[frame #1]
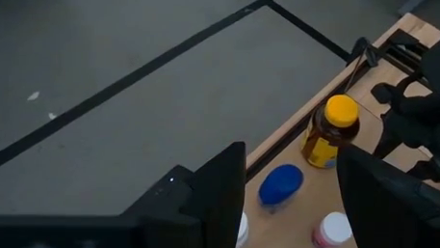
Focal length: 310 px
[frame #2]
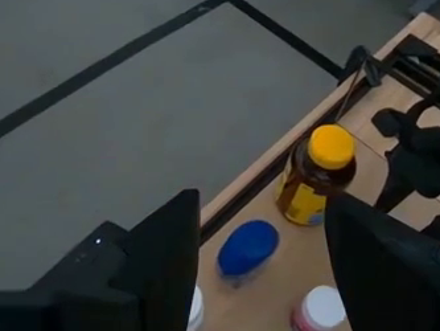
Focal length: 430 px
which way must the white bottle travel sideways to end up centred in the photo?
left
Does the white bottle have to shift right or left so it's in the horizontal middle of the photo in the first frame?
left
